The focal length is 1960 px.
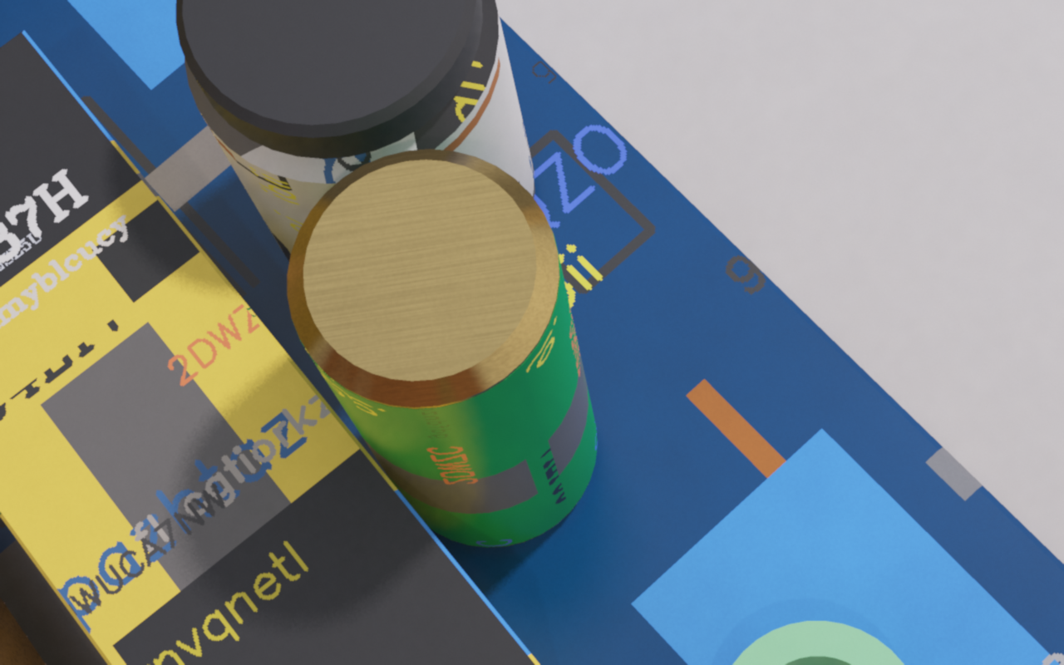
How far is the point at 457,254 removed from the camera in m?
0.375

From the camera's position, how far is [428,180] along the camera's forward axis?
38.0 centimetres

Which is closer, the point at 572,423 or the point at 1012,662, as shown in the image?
the point at 572,423

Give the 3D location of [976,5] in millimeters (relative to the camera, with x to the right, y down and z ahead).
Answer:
(324, -239, 1434)

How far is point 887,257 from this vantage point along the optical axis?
137.9cm

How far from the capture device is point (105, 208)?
0.449 m

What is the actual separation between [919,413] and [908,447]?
34.13 inches

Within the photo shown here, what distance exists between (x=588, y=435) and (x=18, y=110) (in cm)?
15.4

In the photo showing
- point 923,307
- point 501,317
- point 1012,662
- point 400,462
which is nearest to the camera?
point 501,317

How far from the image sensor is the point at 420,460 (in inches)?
16.13

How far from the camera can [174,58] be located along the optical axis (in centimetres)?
54.5

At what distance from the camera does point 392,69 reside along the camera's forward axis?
40.9 cm

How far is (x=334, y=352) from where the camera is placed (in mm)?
371

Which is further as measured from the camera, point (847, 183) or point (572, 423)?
point (847, 183)

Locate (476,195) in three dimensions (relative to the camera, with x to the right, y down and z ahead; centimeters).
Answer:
(-1.1, -2.6, 37.9)

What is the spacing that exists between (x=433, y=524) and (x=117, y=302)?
0.095m

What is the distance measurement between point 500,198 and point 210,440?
9.6cm

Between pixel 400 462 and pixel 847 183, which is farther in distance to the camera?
pixel 847 183

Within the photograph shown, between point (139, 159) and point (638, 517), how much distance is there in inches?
6.67

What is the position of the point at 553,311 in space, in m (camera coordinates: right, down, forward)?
(0.004, -0.004, 0.375)

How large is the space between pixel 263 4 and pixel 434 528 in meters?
0.141

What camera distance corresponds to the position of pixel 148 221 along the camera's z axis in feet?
1.468

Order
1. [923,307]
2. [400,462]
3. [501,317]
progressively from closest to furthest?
[501,317] → [400,462] → [923,307]
